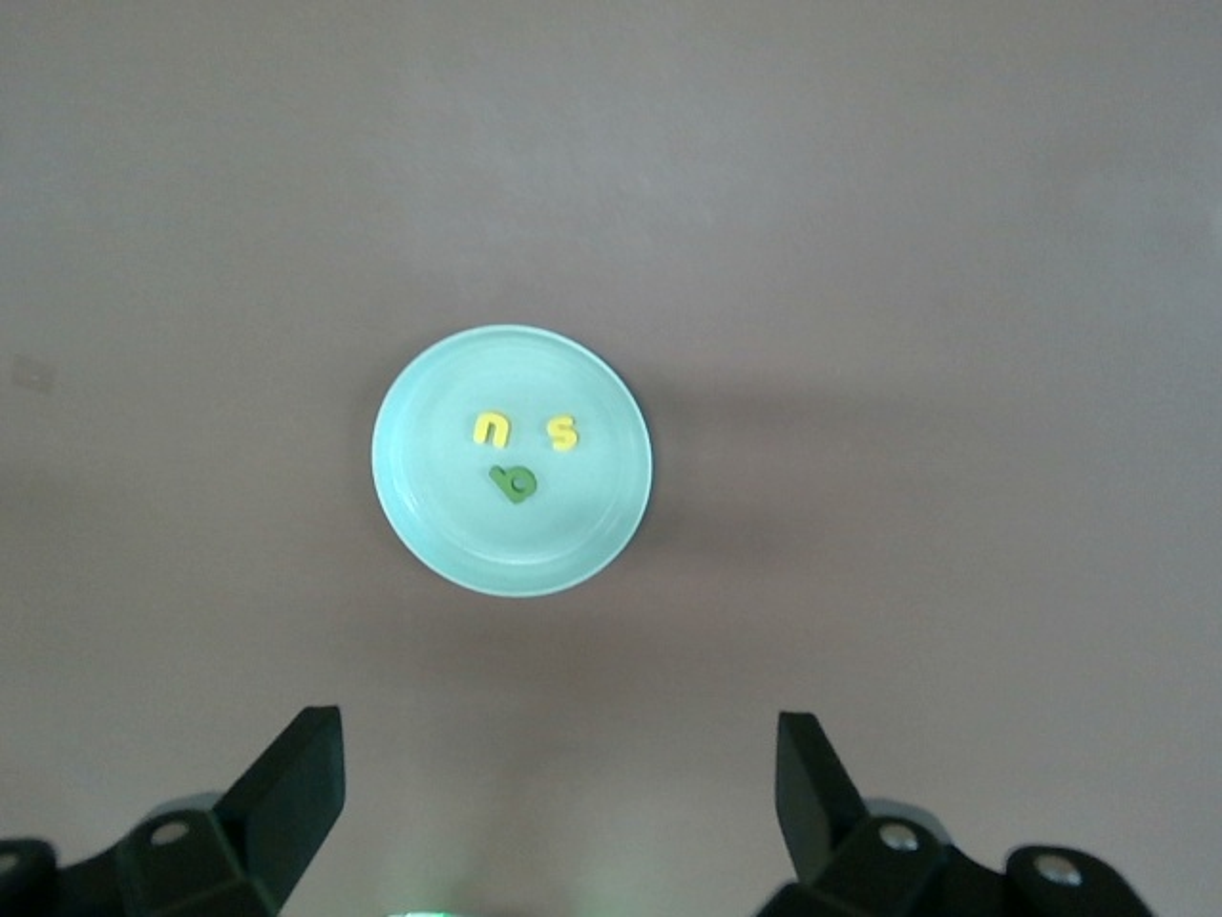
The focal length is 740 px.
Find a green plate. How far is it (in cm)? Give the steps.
Position in the image: (512, 459)
Endpoints: (371, 461), (653, 461)
Size in pixels = 653 - 371 = 282 px
Physical size ≈ 20.1 cm
Depth = focal length * physical size / size in pixels = 740 * 20.1 / 282 = 52.7 cm
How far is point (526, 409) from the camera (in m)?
0.532
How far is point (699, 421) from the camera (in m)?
0.538
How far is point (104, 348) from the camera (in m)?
0.531
